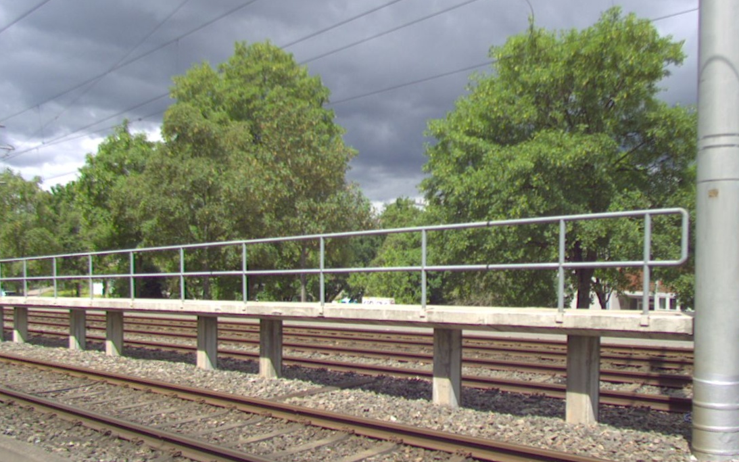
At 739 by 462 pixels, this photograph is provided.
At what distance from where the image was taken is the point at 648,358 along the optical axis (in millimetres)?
11622

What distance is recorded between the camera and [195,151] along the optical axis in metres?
32.2

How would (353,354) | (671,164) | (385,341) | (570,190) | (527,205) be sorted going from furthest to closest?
(671,164)
(570,190)
(527,205)
(385,341)
(353,354)

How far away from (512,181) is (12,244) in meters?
41.6

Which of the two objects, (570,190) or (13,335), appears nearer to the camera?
(13,335)

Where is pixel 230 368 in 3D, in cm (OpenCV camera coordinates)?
(-230, 222, 1114)

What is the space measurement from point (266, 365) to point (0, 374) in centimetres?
443

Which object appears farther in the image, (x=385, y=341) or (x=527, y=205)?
(x=527, y=205)

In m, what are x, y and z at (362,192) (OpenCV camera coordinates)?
(-0.29, -1.48, 27.24)

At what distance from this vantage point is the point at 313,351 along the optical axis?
43.1 feet

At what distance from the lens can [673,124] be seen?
25.2 meters

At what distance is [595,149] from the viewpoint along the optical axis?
24.5 m

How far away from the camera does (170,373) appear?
411 inches

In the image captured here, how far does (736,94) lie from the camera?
203 inches

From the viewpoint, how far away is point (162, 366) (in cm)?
1102

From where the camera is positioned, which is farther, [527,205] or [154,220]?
[154,220]

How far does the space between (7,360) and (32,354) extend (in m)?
1.68

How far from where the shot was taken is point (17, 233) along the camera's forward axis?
169 ft

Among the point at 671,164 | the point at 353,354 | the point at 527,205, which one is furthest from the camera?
the point at 671,164

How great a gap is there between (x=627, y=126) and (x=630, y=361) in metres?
21.5

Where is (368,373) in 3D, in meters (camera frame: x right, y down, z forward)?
(-0.01, 2.09, 10.05)

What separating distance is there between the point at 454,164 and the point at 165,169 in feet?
47.7

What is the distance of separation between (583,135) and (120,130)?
25.7 meters
